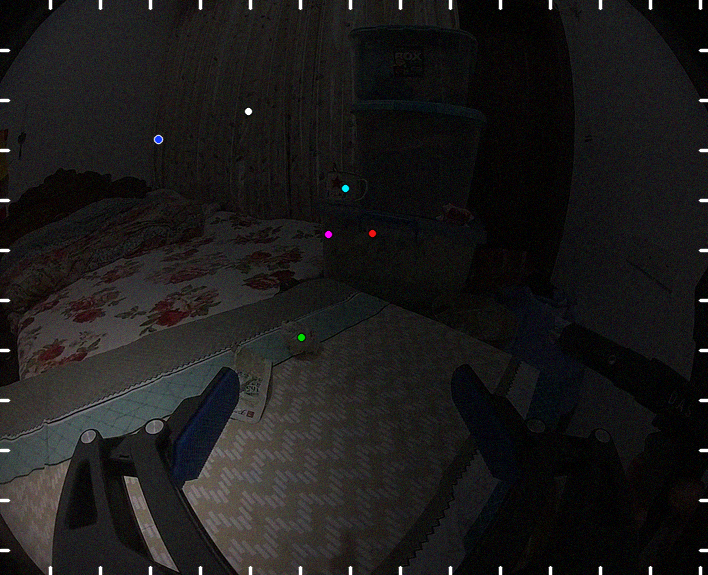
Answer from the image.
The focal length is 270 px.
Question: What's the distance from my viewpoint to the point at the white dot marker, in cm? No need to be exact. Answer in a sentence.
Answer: I'd estimate 130 cm.

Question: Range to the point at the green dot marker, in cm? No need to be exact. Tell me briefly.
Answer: Maybe 39 cm.

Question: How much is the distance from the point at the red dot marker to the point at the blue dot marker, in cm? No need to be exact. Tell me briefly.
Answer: Just about 227 cm.

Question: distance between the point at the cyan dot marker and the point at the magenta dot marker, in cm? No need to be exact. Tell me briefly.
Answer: Approximately 14 cm.

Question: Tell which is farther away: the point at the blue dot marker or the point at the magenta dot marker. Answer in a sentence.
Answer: The farther one is the point at the blue dot marker.

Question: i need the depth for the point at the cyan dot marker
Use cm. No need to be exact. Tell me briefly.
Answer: Around 68 cm.

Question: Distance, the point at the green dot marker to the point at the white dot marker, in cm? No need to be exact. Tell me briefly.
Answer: approx 159 cm

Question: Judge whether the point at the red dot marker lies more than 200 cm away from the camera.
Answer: No

